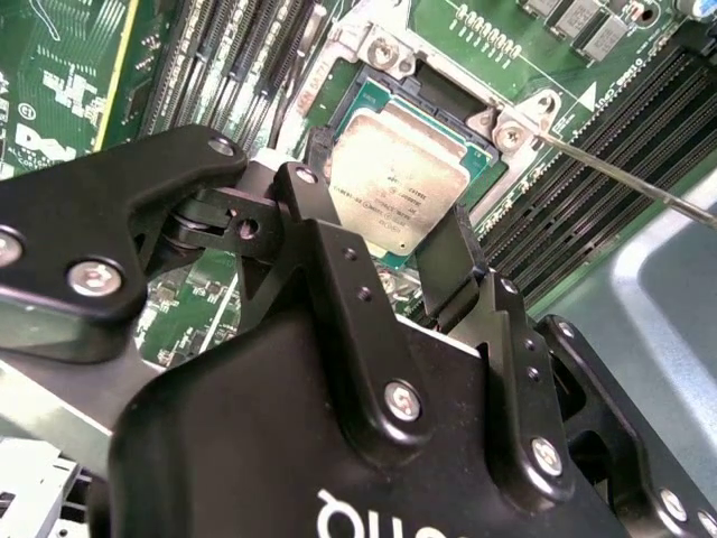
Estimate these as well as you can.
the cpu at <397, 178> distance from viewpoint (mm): 144
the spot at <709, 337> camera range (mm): 130
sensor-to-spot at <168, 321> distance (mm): 198
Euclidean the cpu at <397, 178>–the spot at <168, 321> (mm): 123
